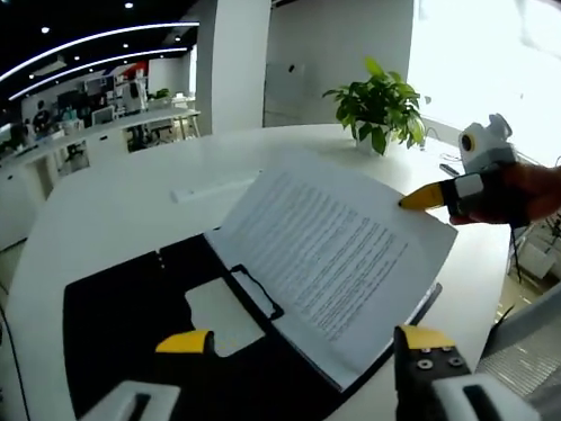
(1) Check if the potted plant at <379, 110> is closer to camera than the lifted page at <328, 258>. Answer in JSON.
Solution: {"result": false}
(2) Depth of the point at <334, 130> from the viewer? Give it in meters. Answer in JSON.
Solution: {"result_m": 1.293}
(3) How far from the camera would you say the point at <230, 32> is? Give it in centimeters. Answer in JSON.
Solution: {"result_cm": 216.5}
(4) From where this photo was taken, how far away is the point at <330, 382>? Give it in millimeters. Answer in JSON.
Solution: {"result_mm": 173}
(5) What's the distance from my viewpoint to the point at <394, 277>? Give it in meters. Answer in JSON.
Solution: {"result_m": 0.206}
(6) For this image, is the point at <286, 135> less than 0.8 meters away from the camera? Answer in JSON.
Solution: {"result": false}
